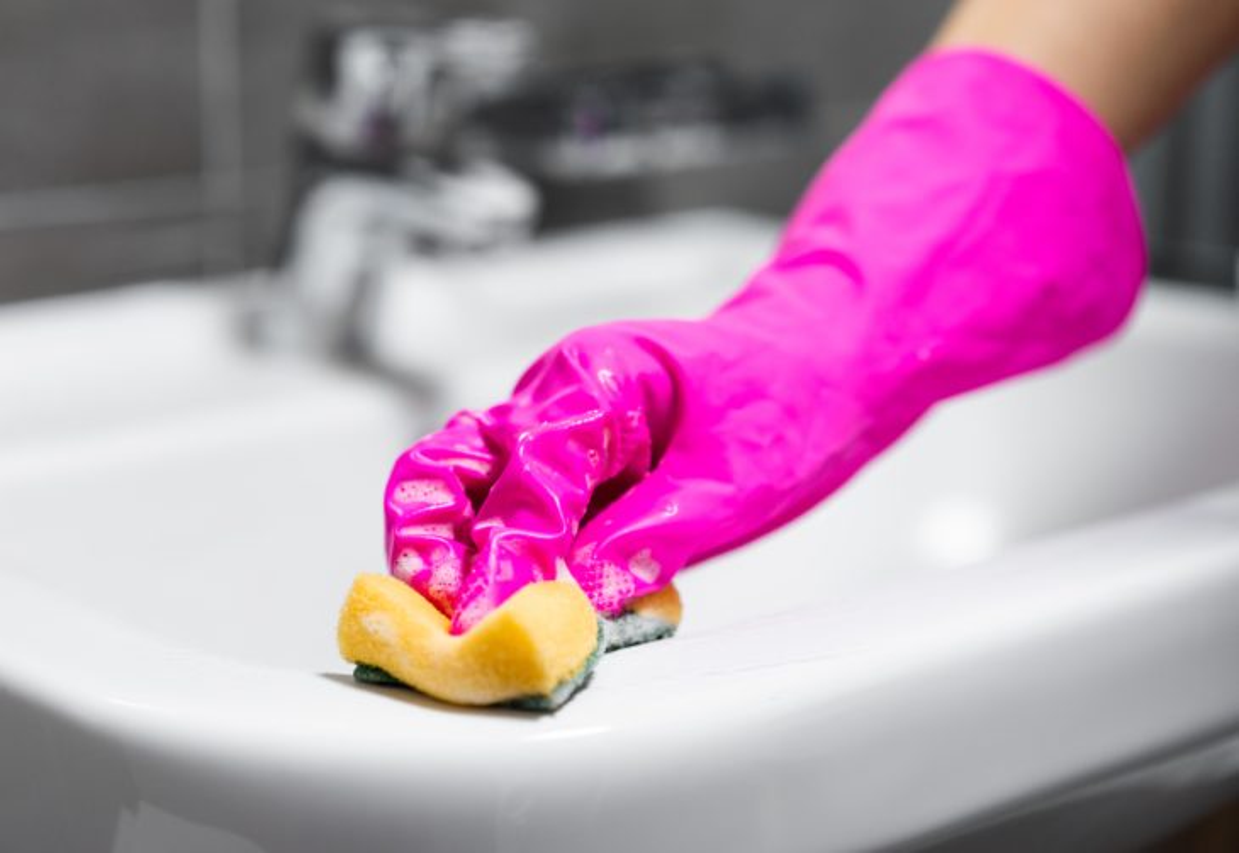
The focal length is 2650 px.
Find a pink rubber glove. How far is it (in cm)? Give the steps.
Pixel: (793, 351)
Edges: (416, 585), (1114, 148)
Apparent size = sqrt((1114 - 416)**2 + (585 - 148)**2) = 824 px
True size ~ 25.1 cm
Depth = focal length * true size / apparent size = 2650 * 25.1 / 824 = 80.7 cm
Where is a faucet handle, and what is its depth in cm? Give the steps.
Pixel: (404, 85)
Edges: (296, 124), (533, 39)
Apparent size = sqrt((533 - 296)**2 + (124 - 39)**2) = 252 px
True size ~ 10.8 cm
Depth = focal length * true size / apparent size = 2650 * 10.8 / 252 = 113.6 cm
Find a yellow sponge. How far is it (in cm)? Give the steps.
Pixel: (481, 653)
Edges: (338, 633), (599, 650)
Apparent size = sqrt((599 - 338)**2 + (650 - 633)**2) = 262 px
True size ~ 6.7 cm
Depth = focal length * true size / apparent size = 2650 * 6.7 / 262 = 67.8 cm
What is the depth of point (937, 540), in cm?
121.4
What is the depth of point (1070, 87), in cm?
89.5
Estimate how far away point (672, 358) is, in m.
0.760
